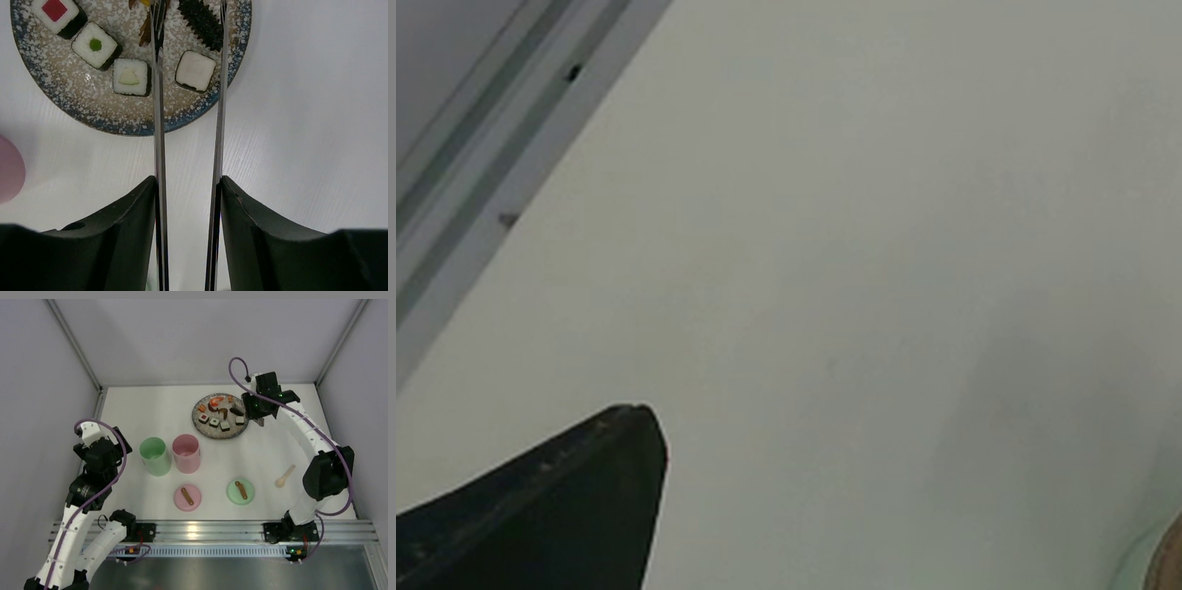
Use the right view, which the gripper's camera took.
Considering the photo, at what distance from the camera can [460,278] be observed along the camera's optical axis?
461 mm

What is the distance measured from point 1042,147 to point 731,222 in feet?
0.43

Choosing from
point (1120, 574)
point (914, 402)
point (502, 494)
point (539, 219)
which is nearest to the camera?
point (502, 494)

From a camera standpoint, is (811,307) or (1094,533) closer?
(1094,533)

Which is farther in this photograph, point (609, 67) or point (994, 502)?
point (609, 67)

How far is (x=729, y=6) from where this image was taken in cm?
48.9

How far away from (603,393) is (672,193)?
8.5cm

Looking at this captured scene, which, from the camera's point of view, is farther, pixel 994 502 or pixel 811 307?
pixel 811 307

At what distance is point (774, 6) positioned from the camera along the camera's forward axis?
1.601 ft

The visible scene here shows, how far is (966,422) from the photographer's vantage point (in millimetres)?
417

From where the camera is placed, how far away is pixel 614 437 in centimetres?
13.7

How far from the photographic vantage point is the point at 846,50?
47.8 centimetres

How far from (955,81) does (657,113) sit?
0.407 ft

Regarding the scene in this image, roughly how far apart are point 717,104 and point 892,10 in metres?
0.09

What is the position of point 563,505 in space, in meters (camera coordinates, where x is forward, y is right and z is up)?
(0.121, -0.023, -0.022)

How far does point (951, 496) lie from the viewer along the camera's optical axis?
407 millimetres

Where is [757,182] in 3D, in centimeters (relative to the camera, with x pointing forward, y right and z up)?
(45.8, -1.1, 4.5)

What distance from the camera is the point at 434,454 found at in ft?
1.39

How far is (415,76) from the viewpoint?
1.613 feet

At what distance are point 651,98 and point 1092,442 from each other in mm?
226

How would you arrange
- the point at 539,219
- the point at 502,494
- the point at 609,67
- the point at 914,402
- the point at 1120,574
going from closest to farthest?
1. the point at 502,494
2. the point at 1120,574
3. the point at 914,402
4. the point at 539,219
5. the point at 609,67

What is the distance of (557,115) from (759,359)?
14.4 centimetres

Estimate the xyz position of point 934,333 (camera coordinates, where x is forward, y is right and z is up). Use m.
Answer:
(0.430, 0.057, -0.015)
